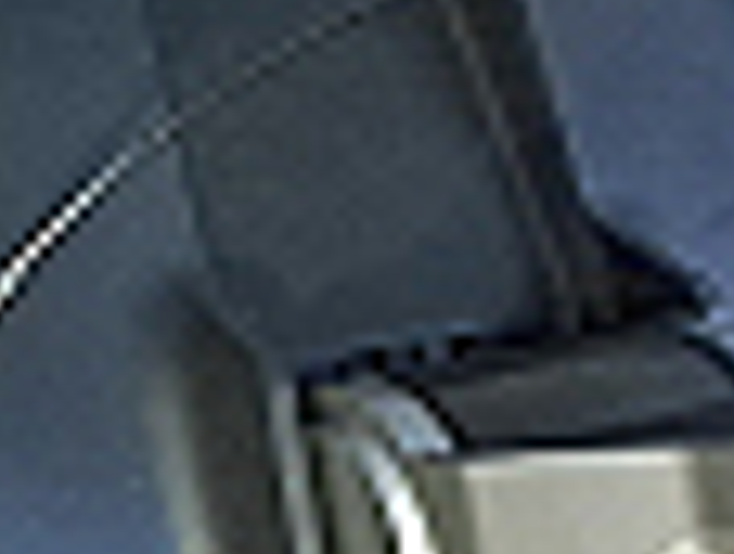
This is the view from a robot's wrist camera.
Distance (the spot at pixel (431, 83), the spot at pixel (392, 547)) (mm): 272
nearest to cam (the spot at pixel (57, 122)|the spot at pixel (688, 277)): spot at pixel (57, 122)
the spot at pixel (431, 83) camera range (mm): 591
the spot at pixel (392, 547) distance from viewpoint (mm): 390
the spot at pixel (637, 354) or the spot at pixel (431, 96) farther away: spot at pixel (431, 96)
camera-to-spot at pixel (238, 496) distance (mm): 425
